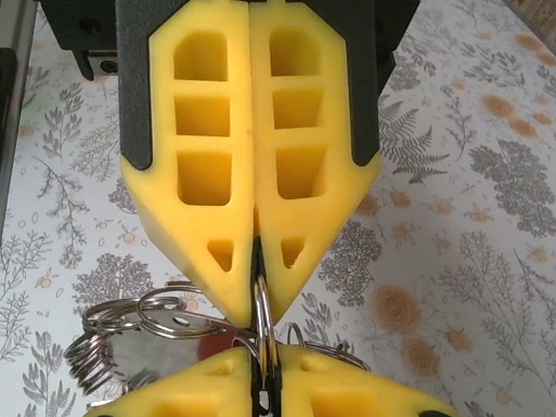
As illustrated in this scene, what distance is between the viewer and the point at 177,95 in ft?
0.261

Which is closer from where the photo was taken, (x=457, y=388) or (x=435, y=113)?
(x=457, y=388)

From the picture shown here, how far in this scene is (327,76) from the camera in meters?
0.085

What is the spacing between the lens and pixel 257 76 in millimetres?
83

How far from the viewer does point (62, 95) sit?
1.437 feet

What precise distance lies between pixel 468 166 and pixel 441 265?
5.46 inches

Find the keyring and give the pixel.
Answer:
(262, 312)

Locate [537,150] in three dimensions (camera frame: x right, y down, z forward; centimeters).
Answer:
(29.7, -6.7, 49.4)

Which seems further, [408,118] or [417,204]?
[408,118]

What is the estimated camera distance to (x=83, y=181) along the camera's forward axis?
14.95 inches

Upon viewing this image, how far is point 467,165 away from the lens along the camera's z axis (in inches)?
18.23

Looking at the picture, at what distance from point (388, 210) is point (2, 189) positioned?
355 mm

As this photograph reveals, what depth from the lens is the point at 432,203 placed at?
42.4 centimetres

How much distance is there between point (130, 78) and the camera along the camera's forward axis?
7.9 cm

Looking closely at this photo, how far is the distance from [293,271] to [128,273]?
28.5 centimetres

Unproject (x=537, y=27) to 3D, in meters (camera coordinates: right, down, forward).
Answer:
(0.415, -0.290, 0.687)

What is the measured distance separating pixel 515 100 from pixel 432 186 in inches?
8.40

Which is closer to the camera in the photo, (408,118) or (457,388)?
(457,388)
